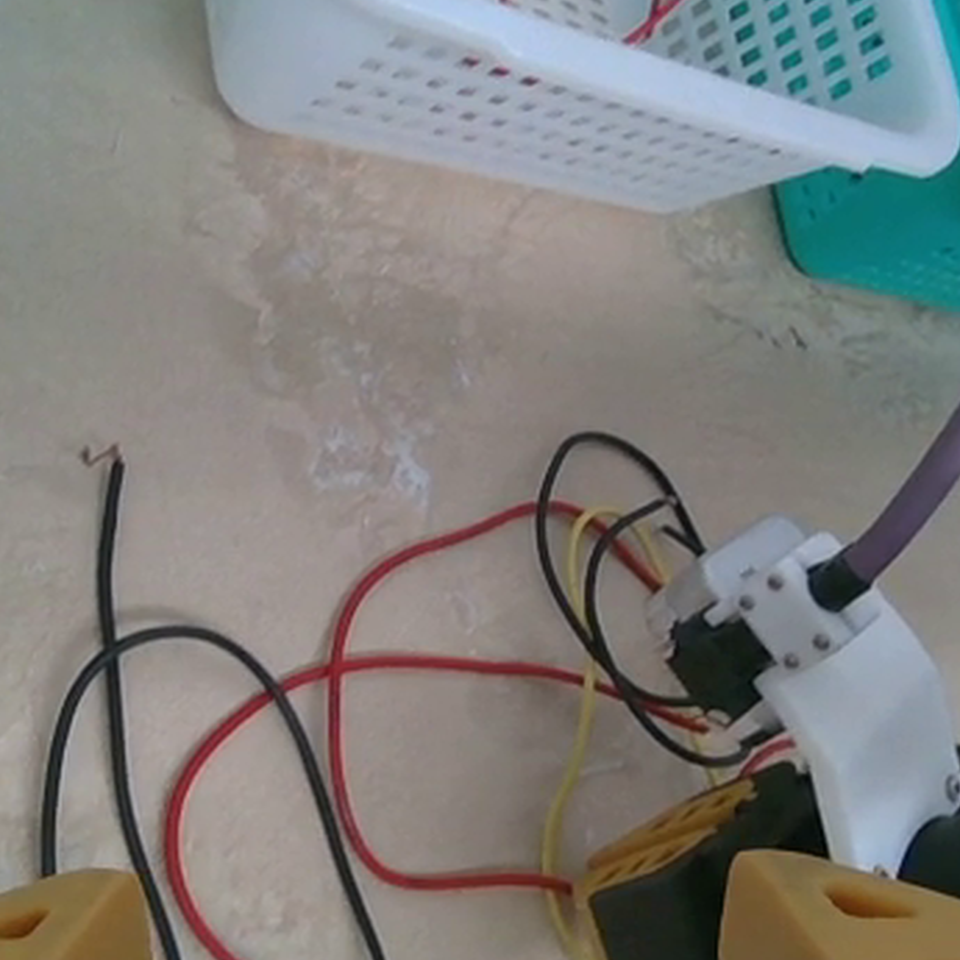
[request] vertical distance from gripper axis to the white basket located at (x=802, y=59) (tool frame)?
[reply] 0.047 m up.
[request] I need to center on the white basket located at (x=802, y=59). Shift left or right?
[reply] Right.
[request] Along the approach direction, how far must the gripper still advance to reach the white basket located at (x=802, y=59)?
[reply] 0.360 m.
